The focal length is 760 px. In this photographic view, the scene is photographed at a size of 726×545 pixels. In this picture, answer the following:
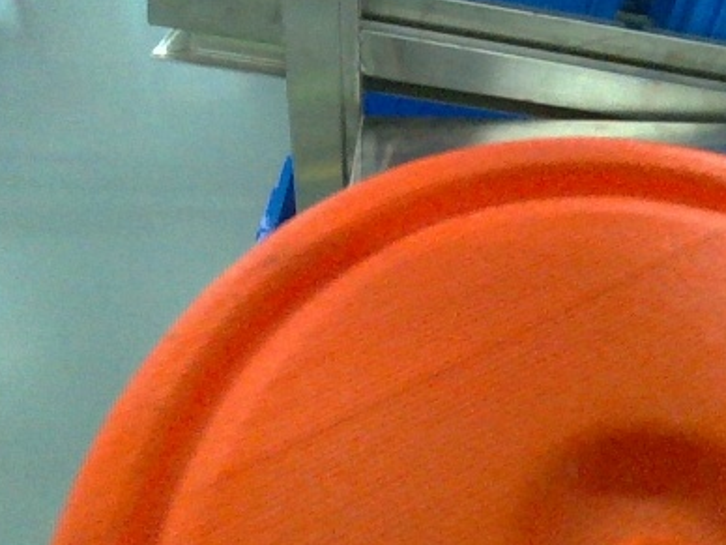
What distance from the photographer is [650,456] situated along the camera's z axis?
0.081 m

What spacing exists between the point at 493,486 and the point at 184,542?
0.107 ft

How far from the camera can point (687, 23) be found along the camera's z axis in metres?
0.695

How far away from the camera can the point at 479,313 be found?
87mm

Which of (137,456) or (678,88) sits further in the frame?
(678,88)

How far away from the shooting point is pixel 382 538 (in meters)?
0.079

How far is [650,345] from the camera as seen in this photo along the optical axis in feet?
0.274

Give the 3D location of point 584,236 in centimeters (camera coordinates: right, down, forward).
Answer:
(2.7, -0.4, 8.9)

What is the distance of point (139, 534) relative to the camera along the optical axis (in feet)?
0.267

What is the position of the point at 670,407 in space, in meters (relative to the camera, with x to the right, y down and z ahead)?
(0.034, 0.015, 0.081)

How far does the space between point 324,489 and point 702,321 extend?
0.046 metres

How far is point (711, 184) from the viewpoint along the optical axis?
9.2cm

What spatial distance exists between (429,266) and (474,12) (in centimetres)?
63.1

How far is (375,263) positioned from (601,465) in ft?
0.114

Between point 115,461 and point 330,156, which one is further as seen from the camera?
point 330,156

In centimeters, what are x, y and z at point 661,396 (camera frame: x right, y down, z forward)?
(3.3, 1.4, 8.2)

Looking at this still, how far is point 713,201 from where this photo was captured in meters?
0.091

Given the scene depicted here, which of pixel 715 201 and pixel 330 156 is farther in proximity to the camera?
pixel 330 156

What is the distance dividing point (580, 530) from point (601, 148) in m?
0.047

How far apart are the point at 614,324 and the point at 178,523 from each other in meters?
0.052

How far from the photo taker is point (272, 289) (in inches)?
3.61
